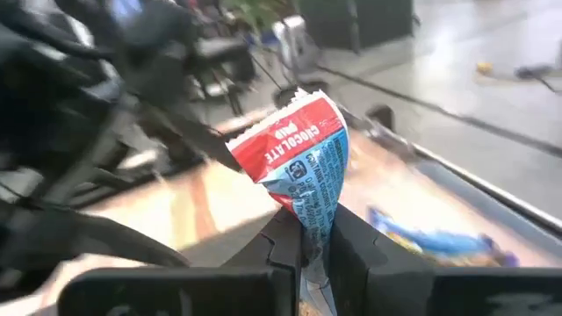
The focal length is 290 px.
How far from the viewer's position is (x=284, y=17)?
12.720ft

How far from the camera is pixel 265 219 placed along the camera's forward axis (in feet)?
1.477

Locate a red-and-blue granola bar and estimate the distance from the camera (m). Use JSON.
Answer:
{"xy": [302, 171], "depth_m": 0.078}

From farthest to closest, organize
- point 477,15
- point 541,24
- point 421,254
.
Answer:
1. point 477,15
2. point 541,24
3. point 421,254

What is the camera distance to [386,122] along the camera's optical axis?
588 mm

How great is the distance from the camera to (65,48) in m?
0.136

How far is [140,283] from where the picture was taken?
0.118 ft

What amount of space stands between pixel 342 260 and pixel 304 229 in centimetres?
1.5

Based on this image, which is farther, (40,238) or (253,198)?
(253,198)

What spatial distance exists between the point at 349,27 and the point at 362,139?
3904mm

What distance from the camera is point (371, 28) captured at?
3977 mm

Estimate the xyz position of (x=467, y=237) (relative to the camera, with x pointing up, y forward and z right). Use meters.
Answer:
(-0.081, 0.295, 0.193)

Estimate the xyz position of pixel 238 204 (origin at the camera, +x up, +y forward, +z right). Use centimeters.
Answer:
(-7.9, 49.9, -7.6)

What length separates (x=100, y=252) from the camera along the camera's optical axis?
0.153 m

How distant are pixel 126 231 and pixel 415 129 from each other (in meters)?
2.354

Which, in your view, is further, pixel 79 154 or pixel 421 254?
pixel 421 254

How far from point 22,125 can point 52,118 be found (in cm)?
1.2

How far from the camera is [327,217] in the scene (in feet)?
0.276
